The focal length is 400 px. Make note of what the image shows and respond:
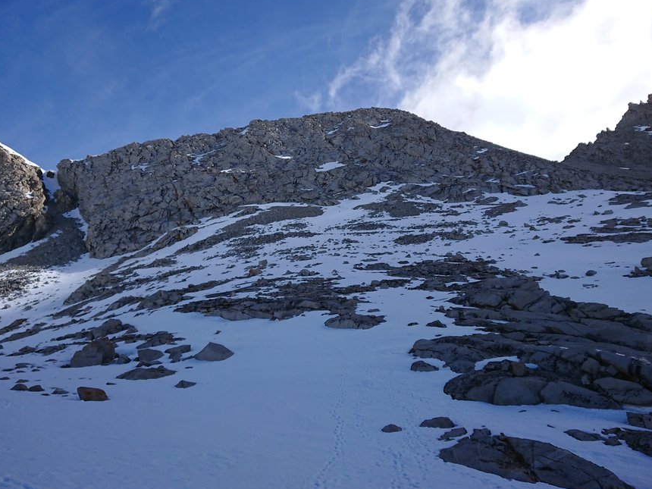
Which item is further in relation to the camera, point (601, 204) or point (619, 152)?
point (619, 152)

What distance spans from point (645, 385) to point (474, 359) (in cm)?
356

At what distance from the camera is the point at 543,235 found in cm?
3120

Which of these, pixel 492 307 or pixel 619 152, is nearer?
pixel 492 307

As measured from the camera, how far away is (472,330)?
13.5 metres

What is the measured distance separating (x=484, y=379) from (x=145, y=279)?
94.2ft

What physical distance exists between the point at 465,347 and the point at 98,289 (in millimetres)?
30346

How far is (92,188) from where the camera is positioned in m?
64.2

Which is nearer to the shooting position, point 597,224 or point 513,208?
point 597,224

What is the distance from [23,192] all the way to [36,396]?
63801 mm

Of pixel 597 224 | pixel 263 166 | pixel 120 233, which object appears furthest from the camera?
pixel 263 166

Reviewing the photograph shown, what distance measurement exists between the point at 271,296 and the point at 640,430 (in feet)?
52.7

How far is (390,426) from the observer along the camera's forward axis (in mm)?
7726

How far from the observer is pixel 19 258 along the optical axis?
4921cm

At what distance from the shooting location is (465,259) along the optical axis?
26392mm

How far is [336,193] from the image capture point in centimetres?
5808

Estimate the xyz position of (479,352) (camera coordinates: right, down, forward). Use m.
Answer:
(4.26, 3.01, 11.29)

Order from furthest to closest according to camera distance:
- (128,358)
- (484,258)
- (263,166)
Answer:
(263,166)
(484,258)
(128,358)

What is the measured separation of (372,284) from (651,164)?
3131 inches

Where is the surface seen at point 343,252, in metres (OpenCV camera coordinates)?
(1.34, 0.59, 32.07)

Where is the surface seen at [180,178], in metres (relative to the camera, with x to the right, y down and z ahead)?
(-23.13, -10.46, 62.37)

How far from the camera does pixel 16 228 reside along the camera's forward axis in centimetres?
5422

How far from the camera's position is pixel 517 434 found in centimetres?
718
